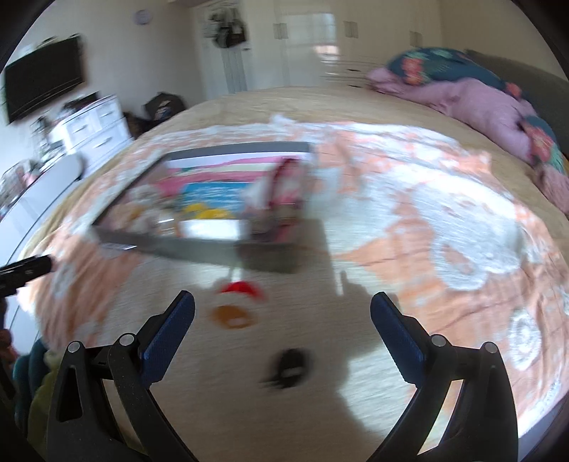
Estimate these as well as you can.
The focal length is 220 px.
(1) Who's farther from the camera here, the spot at 236,113 or the spot at 207,183?
Solution: The spot at 236,113.
(2) Who's farther from the camera here, the spot at 126,149 or the spot at 236,370?
Solution: The spot at 126,149.
(3) Who's farther from the camera here, the spot at 296,50 or the spot at 264,282?
Solution: The spot at 296,50.
